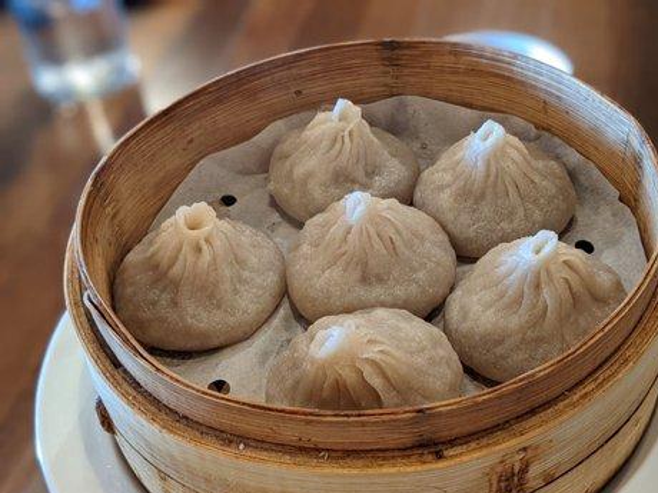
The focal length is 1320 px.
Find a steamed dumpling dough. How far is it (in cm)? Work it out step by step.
Position in the image: (366, 363)
Edge pixels: (269, 372), (457, 357)
Apparent span = √((457 − 269)² + (372 − 357)²) = 189 px
Actual span ≈ 5.8 cm
Depth = focal length × actual span ÷ apparent span = 1320 × 5.8 ÷ 189 = 40.5 cm
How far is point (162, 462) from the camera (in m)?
0.401
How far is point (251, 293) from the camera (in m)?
0.459
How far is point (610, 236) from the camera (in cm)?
46.7
